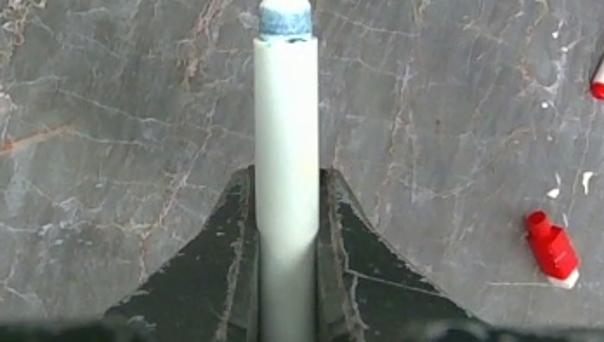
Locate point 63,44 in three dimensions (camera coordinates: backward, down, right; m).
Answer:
(-0.204, -0.035, -0.066)

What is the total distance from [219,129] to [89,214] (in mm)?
48

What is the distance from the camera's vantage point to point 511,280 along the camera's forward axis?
0.338 metres

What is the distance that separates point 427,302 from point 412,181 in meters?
0.210

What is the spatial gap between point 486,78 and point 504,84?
11 millimetres

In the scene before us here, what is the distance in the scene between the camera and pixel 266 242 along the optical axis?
0.349ft

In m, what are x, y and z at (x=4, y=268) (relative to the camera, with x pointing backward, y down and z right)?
(-0.207, 0.026, -0.081)

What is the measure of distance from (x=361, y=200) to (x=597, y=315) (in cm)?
17.6

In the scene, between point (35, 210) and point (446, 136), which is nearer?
point (35, 210)

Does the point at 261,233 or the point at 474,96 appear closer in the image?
the point at 261,233

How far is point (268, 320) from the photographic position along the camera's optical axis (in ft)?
0.256

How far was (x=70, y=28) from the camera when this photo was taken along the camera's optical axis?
0.205 m

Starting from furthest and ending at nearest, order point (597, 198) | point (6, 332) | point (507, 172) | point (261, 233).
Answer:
1. point (597, 198)
2. point (507, 172)
3. point (261, 233)
4. point (6, 332)

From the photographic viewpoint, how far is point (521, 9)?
0.312 m

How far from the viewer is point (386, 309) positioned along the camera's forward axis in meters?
0.082

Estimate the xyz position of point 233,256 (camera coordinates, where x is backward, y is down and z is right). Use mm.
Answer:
(-99, 11, -9)

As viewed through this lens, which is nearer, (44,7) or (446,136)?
(44,7)

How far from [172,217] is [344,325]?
0.165 metres

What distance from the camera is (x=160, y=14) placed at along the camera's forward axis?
0.219 meters

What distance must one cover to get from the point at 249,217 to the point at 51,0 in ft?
0.386

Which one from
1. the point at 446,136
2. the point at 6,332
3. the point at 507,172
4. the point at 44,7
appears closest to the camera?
the point at 6,332

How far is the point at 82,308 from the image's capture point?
0.730 ft

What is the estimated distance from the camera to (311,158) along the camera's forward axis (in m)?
0.108
